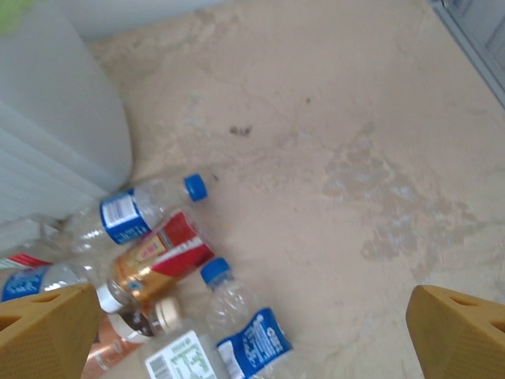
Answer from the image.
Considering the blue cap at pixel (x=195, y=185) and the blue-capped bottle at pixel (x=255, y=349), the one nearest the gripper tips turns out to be the blue-capped bottle.
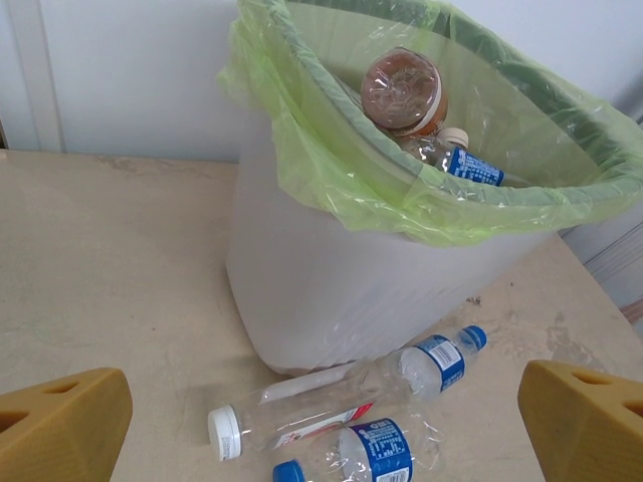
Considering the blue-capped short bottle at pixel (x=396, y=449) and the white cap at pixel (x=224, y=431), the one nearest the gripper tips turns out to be the white cap.
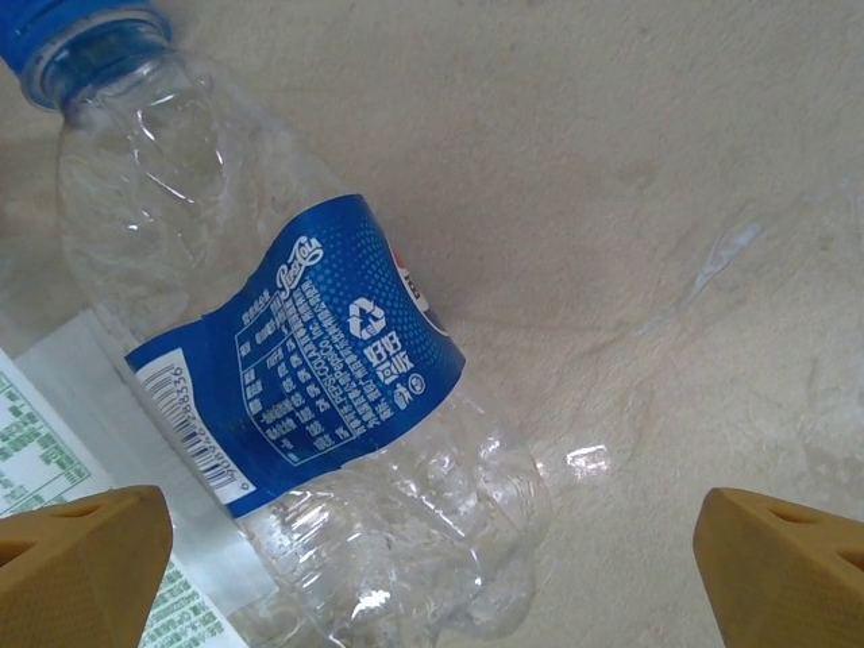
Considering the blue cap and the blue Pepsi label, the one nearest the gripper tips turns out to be the blue Pepsi label.
